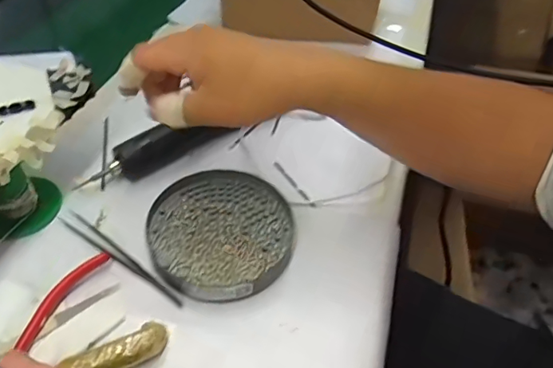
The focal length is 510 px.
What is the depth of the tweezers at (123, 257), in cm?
38.7
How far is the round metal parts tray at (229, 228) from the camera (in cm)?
40.0
